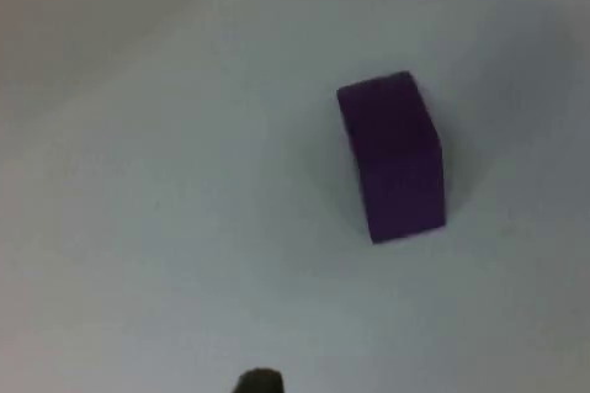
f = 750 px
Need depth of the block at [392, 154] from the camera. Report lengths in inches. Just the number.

9.8

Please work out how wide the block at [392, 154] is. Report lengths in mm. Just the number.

28

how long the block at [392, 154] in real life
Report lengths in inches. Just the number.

2.4

